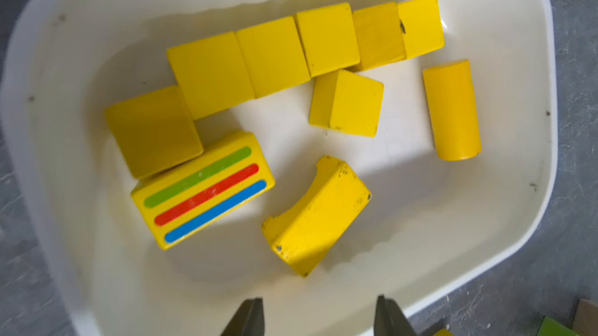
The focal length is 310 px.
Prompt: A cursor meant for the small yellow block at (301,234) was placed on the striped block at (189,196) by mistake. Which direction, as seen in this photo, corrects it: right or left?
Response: Right

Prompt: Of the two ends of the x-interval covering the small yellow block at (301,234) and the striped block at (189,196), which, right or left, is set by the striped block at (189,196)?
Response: Left

